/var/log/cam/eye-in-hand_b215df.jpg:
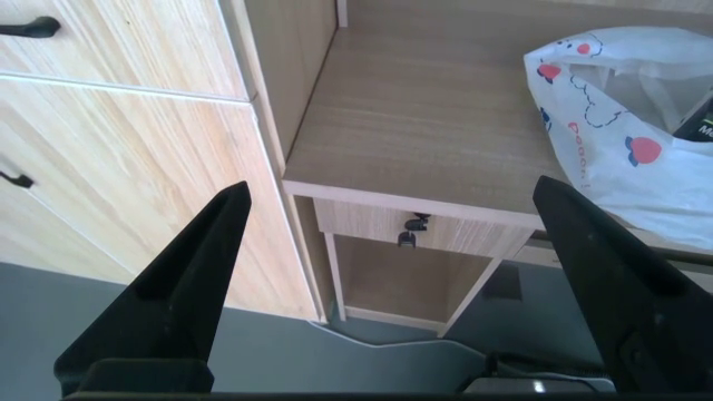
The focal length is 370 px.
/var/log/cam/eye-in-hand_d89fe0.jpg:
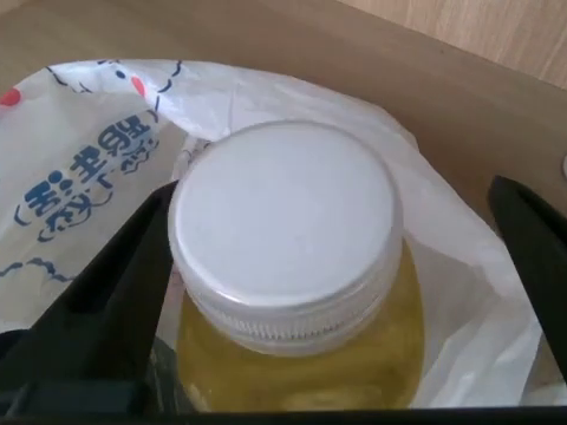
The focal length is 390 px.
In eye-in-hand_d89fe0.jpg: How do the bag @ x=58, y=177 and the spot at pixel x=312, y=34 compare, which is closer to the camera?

the bag @ x=58, y=177

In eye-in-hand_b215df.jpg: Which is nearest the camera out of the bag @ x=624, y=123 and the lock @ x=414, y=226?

the bag

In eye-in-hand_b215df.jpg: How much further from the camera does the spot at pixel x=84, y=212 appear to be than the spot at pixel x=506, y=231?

15.0 centimetres

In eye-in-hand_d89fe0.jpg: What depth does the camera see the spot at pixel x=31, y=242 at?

24.6 centimetres

